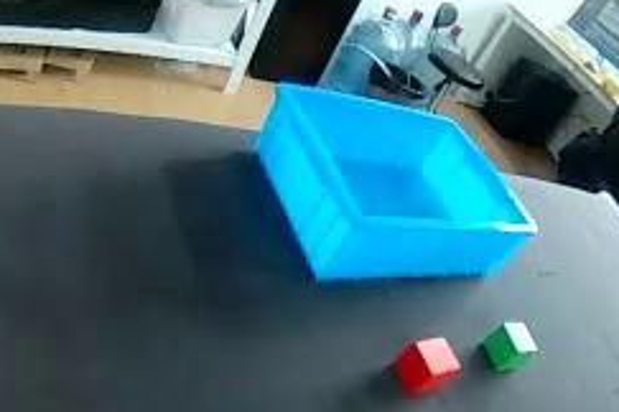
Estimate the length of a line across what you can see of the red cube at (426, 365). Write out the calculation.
Physical size: about 4.6 cm
Edges: (398, 379), (455, 351)
Apparent size = sqrt((455 - 398)^2 + (379 - 351)^2) = 64 px
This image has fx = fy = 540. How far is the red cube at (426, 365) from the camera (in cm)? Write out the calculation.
Depth = focal length * physical size / apparent size = 540 * 4.6 / 64 = 38.8 cm
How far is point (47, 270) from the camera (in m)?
0.317
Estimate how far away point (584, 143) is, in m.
1.855
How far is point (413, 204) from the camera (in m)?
0.532
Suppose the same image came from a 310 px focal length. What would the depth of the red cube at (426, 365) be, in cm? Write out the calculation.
Depth = focal length * physical size / apparent size = 310 * 4.6 / 64 = 22.3 cm
